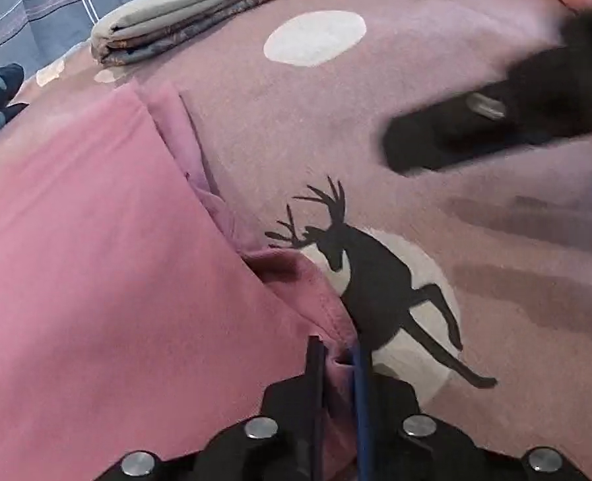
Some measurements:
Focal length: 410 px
Seen from the camera, the point at (580, 240) lies at a depth of 130 millimetres.
From where the picture was taken, the point at (61, 116) is about 280 millimetres away.
In the real scene, the point at (580, 240) and the point at (123, 266) are separated by 179 millimetres, point to point.
Comparing the point at (375, 57) with the point at (204, 478), the nearer to the camera is the point at (204, 478).
The point at (581, 344) sits 106 millimetres from the camera.
From where the picture was taken, the point at (70, 33) is about 719 millimetres away.
The distance between the lens and the point at (123, 266) is 150 millimetres.
The Euclidean distance from the point at (375, 57) to the point at (70, 33) measures 831 millimetres.
